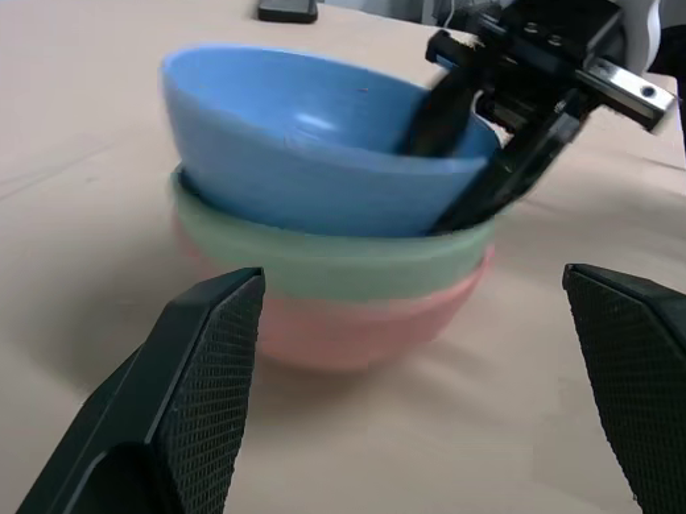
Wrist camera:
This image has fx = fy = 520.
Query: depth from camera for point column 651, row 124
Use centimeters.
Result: Somewhere near 17.4 cm.
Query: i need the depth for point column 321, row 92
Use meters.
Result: The depth is 0.246 m.
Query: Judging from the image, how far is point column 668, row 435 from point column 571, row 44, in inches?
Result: The distance is about 6.0 in.
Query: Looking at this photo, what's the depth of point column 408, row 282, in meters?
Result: The camera is 0.171 m from point column 408, row 282.
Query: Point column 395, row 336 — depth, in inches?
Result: It's roughly 7.6 in from the lens.
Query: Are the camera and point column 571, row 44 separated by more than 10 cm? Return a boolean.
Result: True
